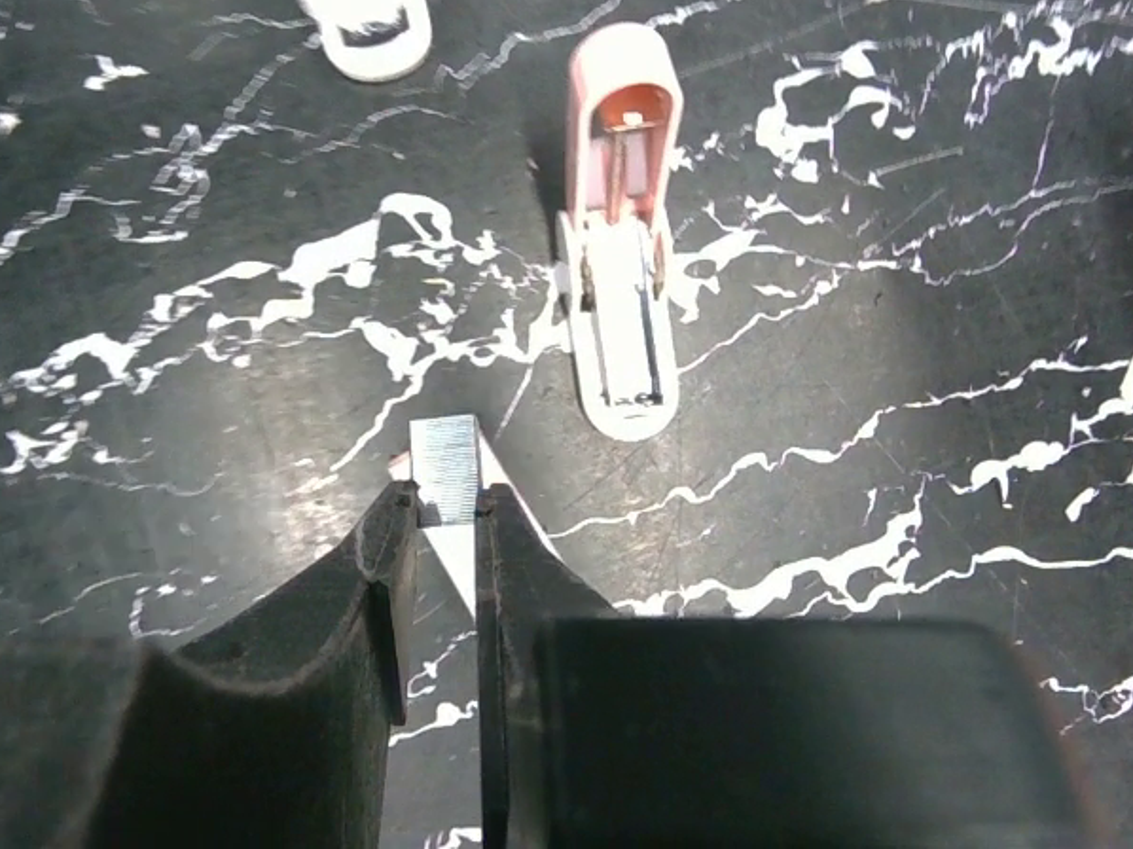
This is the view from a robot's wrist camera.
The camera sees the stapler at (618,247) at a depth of 9in.
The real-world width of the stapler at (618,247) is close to 1in.
